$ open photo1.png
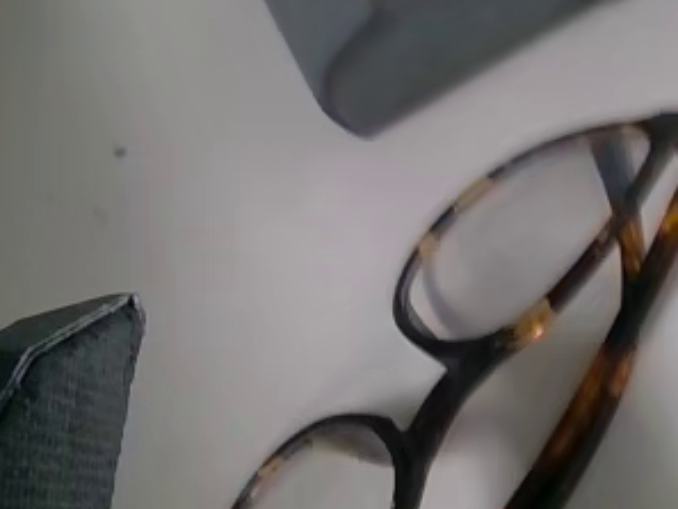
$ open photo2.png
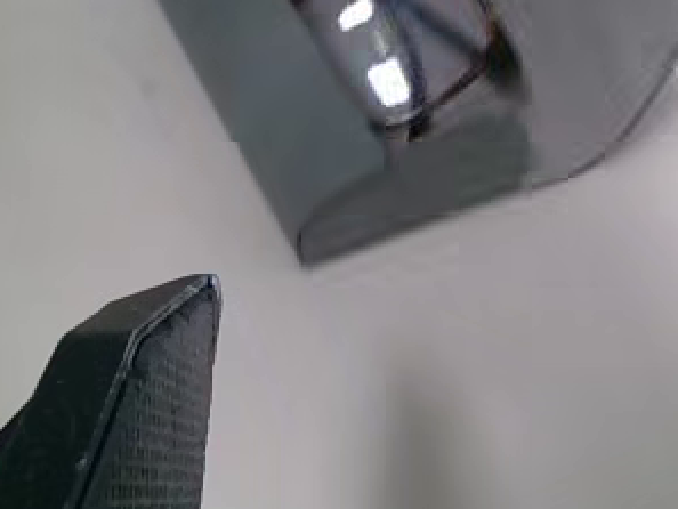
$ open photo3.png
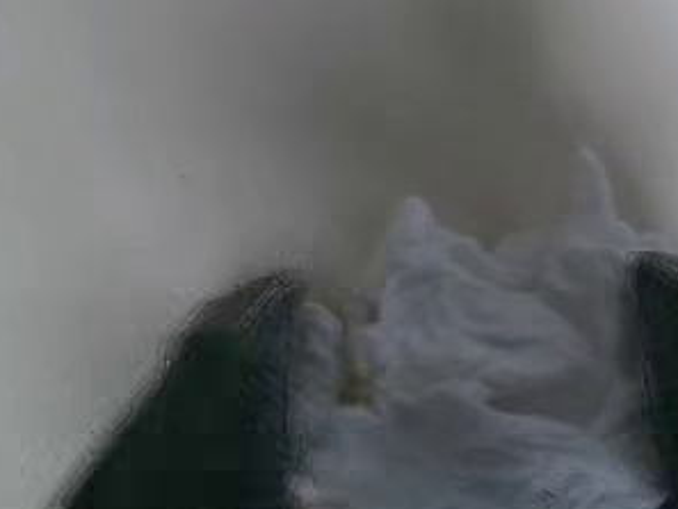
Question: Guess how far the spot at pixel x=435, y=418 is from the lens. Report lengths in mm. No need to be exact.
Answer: The spot at pixel x=435, y=418 has a depth from the camera of 94 millimeters.

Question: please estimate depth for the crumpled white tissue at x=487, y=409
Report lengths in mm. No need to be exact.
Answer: The crumpled white tissue at x=487, y=409 has a depth from the camera of 95 millimeters.

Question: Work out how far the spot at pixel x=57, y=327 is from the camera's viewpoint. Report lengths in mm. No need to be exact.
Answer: In this image, the depth of the spot at pixel x=57, y=327 is roughly 98 millimeters.

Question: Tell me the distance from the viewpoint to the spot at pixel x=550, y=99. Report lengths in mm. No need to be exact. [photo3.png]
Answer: Judging by eye, the spot at pixel x=550, y=99 is 124 millimeters from the camera.

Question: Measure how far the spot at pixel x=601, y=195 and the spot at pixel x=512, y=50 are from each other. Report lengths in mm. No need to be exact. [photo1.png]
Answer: Measured point to point, the spot at pixel x=601, y=195 and the spot at pixel x=512, y=50 are 42 millimeters apart.

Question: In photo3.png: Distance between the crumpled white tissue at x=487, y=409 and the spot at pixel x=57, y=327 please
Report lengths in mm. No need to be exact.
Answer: The 3D distance between the crumpled white tissue at x=487, y=409 and the spot at pixel x=57, y=327 comes to 47 millimeters.

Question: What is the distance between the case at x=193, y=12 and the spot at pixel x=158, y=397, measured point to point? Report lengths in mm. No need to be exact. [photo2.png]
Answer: A string stretched from the case at x=193, y=12 to the spot at pixel x=158, y=397 would measure 148 millimeters.

